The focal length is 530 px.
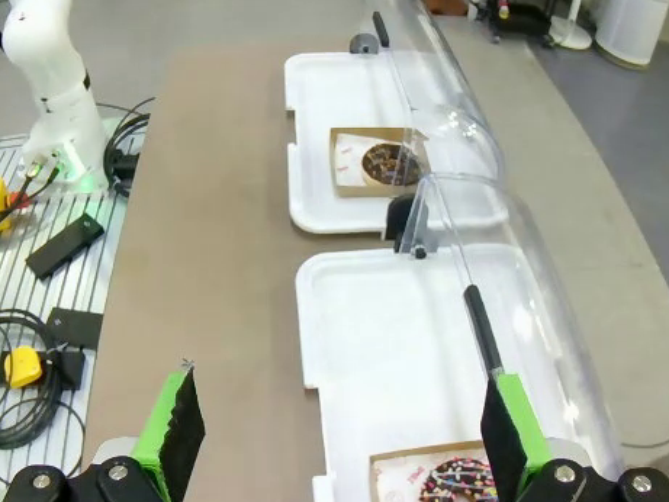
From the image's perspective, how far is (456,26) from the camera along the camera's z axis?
289.1 cm

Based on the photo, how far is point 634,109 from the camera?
98.48 inches

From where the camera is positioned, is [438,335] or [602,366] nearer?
[438,335]

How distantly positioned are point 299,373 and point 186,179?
363 mm

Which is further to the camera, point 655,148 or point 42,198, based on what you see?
point 655,148

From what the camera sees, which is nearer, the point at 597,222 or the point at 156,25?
the point at 597,222

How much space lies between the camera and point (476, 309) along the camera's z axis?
41.4 centimetres

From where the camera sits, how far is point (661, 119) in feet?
8.084

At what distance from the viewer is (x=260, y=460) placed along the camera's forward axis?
1.698ft

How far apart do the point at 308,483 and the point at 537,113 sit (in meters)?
2.304

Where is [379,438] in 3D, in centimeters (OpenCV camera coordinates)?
(4.8, 19.5, 52.8)

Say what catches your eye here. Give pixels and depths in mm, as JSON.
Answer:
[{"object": "sprinkled donut", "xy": [459, 499], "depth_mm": 459}, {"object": "chocolate donut", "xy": [389, 163], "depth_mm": 760}]

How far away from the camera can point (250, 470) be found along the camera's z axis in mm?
511

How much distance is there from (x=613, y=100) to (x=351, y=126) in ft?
7.722

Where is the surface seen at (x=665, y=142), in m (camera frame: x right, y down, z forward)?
(1.709, -0.556, 2.331)

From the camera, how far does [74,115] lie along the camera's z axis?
34.66 inches

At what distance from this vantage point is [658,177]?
215.8 cm

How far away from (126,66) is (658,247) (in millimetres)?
2708
